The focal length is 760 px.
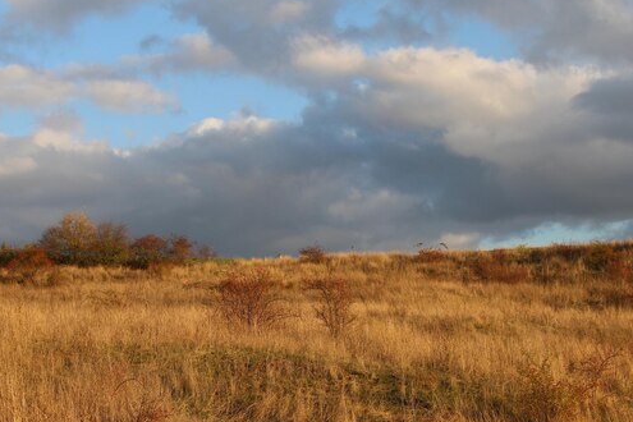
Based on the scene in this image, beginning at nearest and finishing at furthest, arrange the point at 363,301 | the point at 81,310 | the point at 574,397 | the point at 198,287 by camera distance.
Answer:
the point at 574,397
the point at 81,310
the point at 363,301
the point at 198,287

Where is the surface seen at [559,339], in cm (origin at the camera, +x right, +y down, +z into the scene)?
(495, 262, 1554)

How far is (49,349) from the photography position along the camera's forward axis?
42.2 feet

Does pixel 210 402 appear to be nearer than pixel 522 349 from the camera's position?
Yes

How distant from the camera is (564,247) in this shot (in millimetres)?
40448

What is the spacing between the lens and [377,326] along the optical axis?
16.1m

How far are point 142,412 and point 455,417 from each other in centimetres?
392

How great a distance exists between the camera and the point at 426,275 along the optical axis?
126 feet

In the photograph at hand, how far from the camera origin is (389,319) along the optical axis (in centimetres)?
1825

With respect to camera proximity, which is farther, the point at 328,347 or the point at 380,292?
the point at 380,292

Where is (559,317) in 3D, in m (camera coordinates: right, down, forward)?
(6.53, 2.88, 20.52)

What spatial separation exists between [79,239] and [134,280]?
814cm

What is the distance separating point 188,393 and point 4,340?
14.2 ft

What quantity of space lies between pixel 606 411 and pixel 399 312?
1127 centimetres

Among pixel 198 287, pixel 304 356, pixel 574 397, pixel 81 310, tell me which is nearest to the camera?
pixel 574 397

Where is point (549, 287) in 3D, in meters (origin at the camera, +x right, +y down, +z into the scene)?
(9.40, 3.08, 30.85)

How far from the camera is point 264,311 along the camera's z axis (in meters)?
16.7

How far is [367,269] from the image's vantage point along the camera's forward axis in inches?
1620

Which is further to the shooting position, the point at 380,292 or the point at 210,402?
the point at 380,292

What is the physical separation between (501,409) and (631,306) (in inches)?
621

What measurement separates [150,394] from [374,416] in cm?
295

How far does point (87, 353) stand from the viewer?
12.6 metres

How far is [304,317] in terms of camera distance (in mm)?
18740
